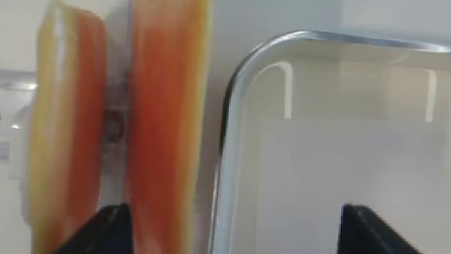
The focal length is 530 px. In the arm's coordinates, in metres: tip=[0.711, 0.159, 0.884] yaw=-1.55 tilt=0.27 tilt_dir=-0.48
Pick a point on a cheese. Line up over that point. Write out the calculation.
Cheese: pixel (169, 140)
Spot straight below the gripper: (202, 141)
Offset right in the picture ≈ -0.016 m
Offset up in the picture ≈ 0.019 m
Picture right, in the arm's axes = (cos(yaw), sin(yaw)) = (cos(-1.55), sin(-1.55)) = (0.021, -1.000)
Picture up, in the arm's axes = (-sin(yaw), cos(yaw)) = (1.000, 0.021)
Move = offset right · picture right + offset up · picture up = -0.016 · (0.021, -1.000) + 0.019 · (1.000, 0.021) = (0.019, 0.016) m
Target = tip + move = (0.711, 0.159) + (0.019, 0.016) = (0.730, 0.175) m
Length of the move = √(0.019² + 0.016²) = 0.025 m
Lined up already (within 0.02 m)? 0.025 ≥ 0.02, so no
